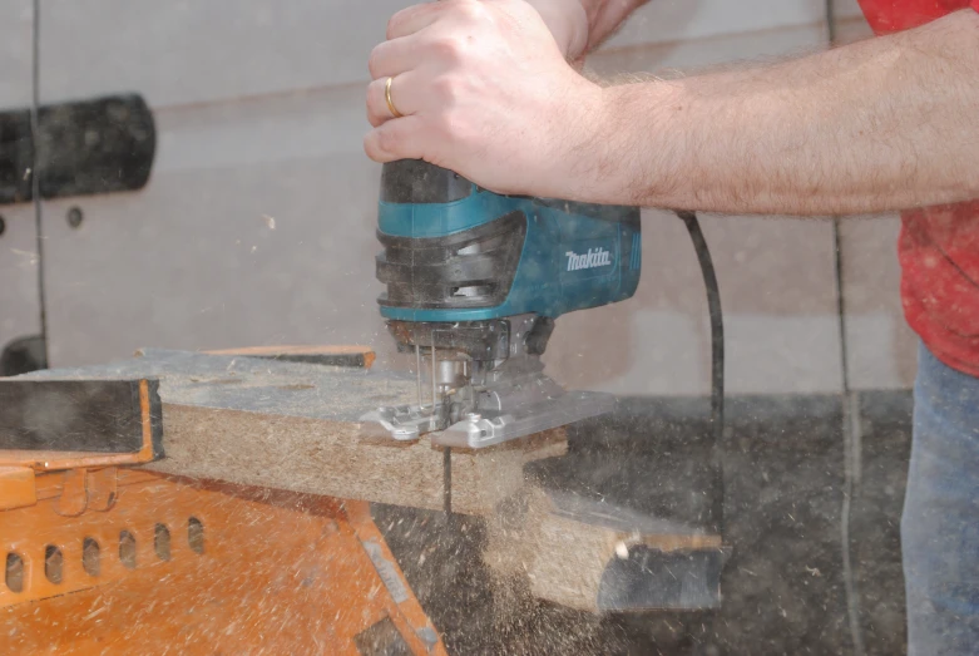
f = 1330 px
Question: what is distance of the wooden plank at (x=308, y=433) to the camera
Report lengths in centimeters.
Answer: It's 94.7 centimeters away.

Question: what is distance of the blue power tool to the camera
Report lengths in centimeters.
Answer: It's 92.9 centimeters away.

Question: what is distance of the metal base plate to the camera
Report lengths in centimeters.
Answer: It's 91.9 centimeters away.

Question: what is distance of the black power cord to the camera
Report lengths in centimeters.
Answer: It's 119.9 centimeters away.

